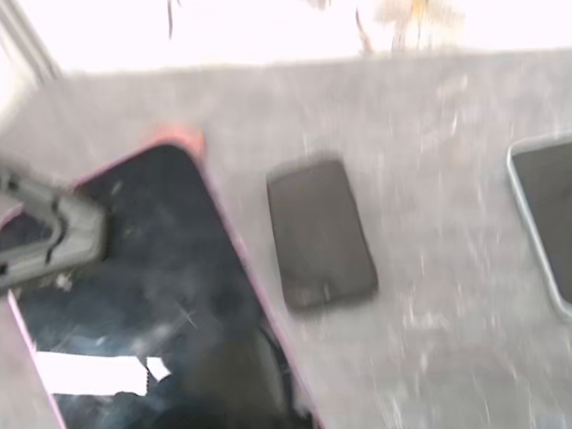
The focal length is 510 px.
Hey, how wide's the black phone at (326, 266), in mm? 74mm.
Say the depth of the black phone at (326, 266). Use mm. 412mm.
